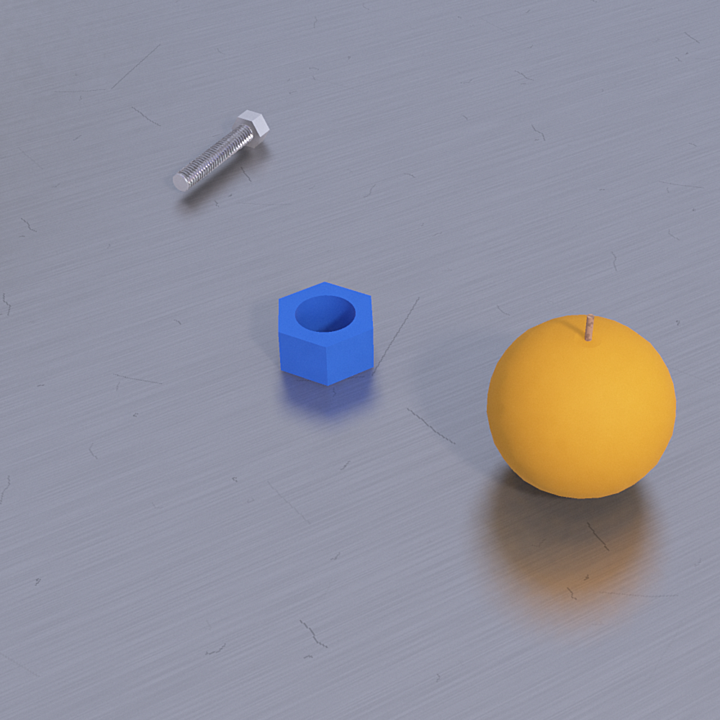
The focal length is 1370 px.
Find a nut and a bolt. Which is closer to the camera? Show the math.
Nut: at (327, 348), depth ≈ 54.6 cm
Bolt: at (240, 137), depth ≈ 69.3 cm
Comparison: 54.6 < 69.3
Answer: nut
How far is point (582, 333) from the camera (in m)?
0.481
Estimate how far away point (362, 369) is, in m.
0.564
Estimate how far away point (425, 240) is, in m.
0.638
